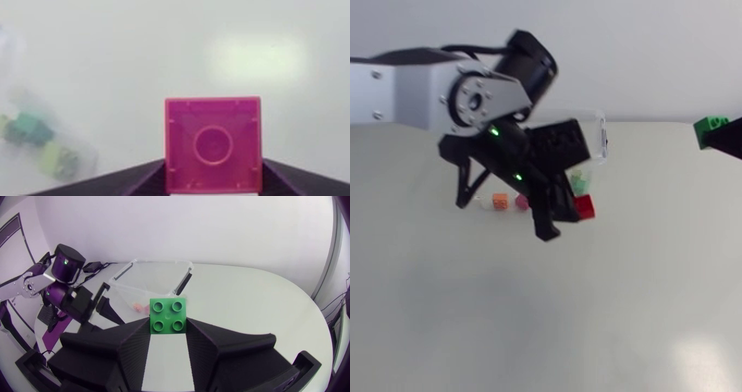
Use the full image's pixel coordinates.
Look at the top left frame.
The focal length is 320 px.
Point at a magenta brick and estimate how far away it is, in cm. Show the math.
Pixel: (213, 145)
Endpoints: (165, 147), (260, 144)
Span in pixels = √((260 − 165)² + (147 − 144)²) = 95 px
Actual span ≈ 3.3 cm
Depth = focal length × actual span / span in pixels = 320 × 3.3 / 95 = 11.1 cm
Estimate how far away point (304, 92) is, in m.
0.295
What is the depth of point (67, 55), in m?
0.363
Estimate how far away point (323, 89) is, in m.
0.293
